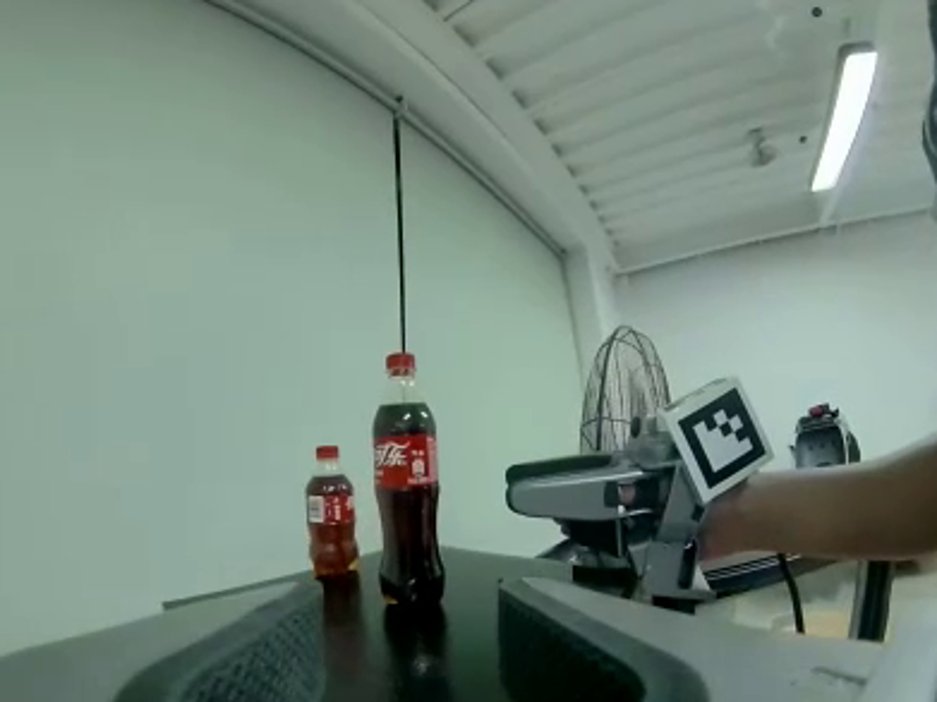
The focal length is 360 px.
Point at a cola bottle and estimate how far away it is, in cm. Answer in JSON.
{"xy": [403, 422], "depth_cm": 32.0}
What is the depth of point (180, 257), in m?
0.639
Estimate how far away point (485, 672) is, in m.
0.198
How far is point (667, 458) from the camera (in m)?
0.220
